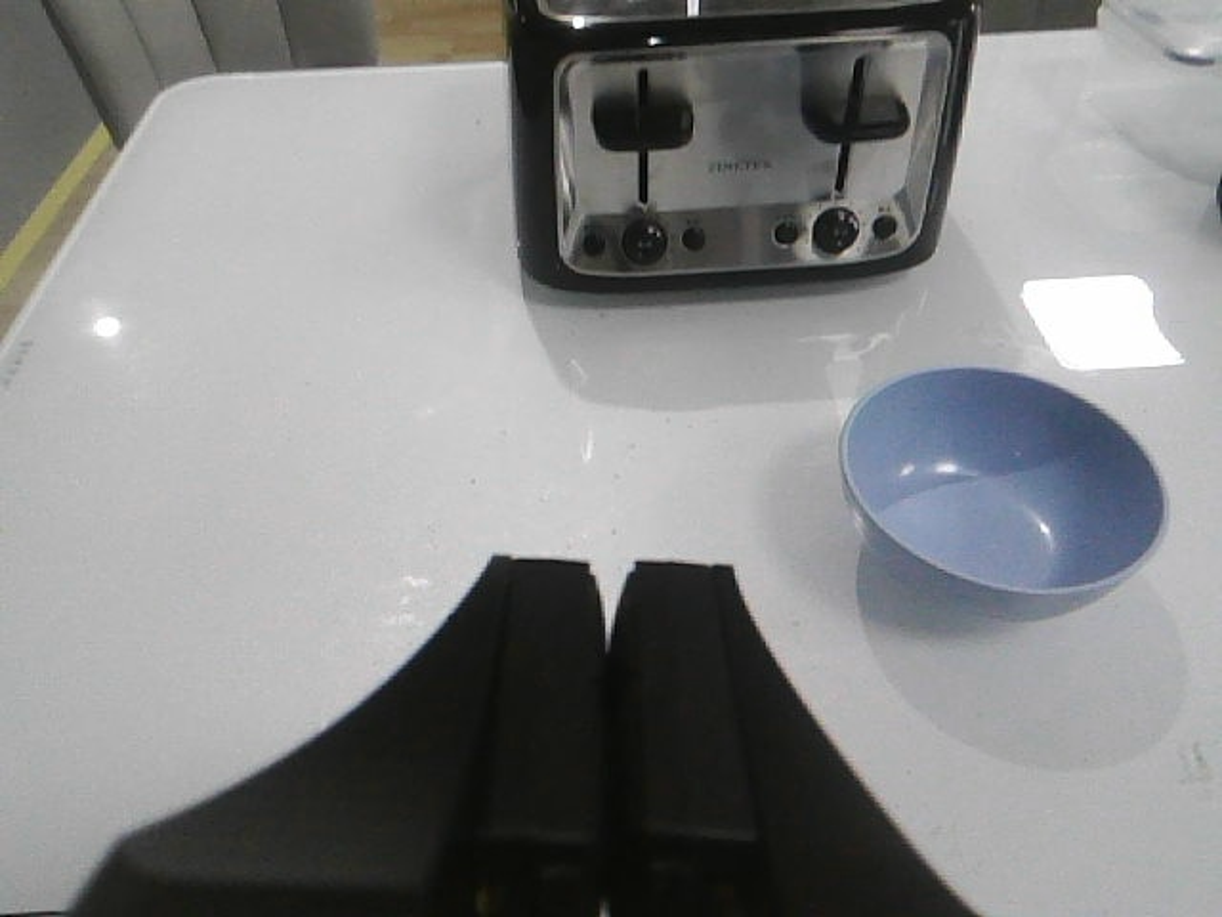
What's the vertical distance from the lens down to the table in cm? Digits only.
36.1
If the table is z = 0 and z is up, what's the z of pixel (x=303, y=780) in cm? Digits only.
29.2
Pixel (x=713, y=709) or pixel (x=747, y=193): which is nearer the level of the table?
pixel (x=747, y=193)
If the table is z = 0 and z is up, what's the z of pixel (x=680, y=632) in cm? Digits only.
27.5
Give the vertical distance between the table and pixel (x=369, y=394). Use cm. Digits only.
0.0
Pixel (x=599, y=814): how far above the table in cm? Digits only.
28.6
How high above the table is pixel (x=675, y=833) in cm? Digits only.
28.8
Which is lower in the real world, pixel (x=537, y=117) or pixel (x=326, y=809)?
pixel (x=537, y=117)
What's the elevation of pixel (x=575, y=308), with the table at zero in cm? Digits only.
0.0
